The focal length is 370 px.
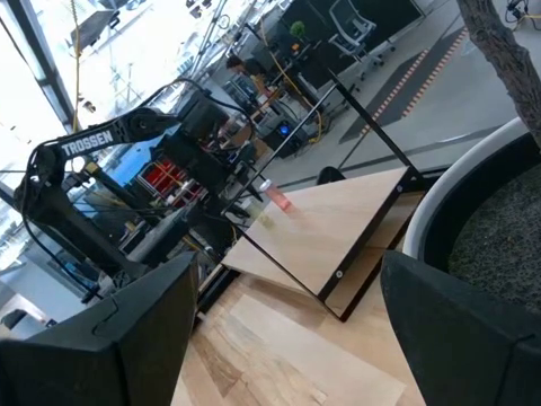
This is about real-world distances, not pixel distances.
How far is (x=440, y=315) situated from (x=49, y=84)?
12.829 ft

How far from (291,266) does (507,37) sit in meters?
0.372

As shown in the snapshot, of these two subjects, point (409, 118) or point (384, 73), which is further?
point (384, 73)

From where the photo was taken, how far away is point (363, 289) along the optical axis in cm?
41.9

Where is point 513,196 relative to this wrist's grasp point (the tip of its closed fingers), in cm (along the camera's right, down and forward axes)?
(11.3, -2.2, 7.3)

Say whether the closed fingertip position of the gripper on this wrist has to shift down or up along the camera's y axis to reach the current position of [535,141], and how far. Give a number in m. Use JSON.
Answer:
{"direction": "up", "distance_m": 0.046}

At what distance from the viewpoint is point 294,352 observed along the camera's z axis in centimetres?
43.1

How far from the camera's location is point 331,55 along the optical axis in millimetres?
4238

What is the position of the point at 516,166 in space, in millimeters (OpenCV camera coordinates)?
(123, -18, 186)

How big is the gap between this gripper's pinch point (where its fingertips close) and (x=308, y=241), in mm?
399

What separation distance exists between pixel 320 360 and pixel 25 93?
4.270 metres

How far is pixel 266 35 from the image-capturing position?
3978 mm

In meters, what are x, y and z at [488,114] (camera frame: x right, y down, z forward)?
(1.289, -0.524, 2.202)

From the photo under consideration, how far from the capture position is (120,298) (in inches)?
2.87

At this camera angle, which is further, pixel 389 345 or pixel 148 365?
pixel 389 345

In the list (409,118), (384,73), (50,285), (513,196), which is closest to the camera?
(513,196)

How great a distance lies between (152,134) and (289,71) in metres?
3.608

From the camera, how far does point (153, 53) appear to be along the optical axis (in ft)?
13.181

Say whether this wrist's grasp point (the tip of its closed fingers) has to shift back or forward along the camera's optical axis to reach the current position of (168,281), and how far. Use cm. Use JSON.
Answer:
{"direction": "back", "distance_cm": 2.7}

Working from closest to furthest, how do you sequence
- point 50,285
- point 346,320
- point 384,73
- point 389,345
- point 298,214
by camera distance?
point 389,345, point 346,320, point 298,214, point 50,285, point 384,73

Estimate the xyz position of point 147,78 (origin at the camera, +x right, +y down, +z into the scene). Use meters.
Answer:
(-1.396, -1.406, 4.064)

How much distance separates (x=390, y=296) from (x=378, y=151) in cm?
293.8

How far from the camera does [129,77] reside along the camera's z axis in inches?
158.01

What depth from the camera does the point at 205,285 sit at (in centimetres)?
80.8

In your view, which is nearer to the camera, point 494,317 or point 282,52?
point 494,317

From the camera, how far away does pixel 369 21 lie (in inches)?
161.15

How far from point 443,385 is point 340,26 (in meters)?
4.484
